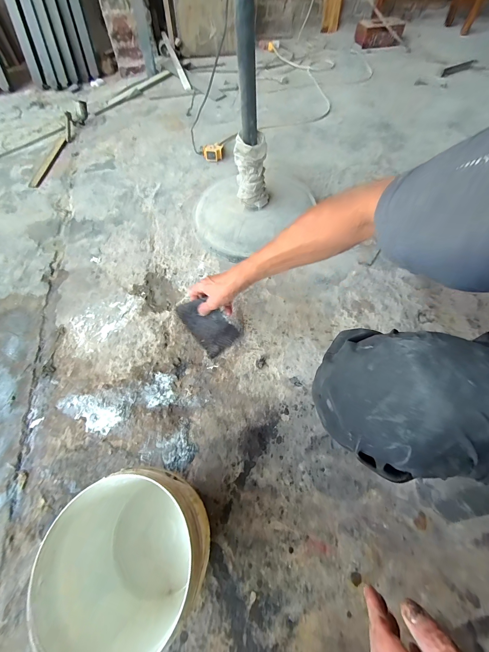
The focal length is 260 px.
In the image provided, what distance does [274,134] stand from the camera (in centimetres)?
105.7

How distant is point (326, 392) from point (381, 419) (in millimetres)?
49

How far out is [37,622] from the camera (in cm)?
30.9

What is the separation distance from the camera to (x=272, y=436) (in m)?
0.554

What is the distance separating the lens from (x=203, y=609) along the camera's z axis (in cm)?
43.2

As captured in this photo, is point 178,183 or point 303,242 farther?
point 178,183

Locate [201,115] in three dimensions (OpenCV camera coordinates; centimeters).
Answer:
(-18.7, -92.5, 114.8)

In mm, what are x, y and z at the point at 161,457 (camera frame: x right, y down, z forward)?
(-172, 274, 543)

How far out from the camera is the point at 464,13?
5.197 ft

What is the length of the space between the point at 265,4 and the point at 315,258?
2093 mm

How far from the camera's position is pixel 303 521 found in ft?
1.580

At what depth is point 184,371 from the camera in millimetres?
638

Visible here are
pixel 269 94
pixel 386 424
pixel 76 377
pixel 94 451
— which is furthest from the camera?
pixel 269 94

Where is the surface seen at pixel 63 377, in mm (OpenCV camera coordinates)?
(-445, 127, 641)

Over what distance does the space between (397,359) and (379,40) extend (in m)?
2.149

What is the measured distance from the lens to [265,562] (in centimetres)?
45.6

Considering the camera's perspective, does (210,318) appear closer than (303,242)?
No

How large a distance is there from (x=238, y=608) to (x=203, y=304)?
0.525 meters

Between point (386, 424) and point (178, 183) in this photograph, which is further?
point (178, 183)

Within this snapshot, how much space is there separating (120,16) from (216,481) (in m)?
2.034

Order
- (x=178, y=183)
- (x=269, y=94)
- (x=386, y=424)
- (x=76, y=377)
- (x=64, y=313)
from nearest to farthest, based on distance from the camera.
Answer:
1. (x=386, y=424)
2. (x=76, y=377)
3. (x=64, y=313)
4. (x=178, y=183)
5. (x=269, y=94)

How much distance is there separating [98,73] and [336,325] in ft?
6.108

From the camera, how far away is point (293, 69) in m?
1.341
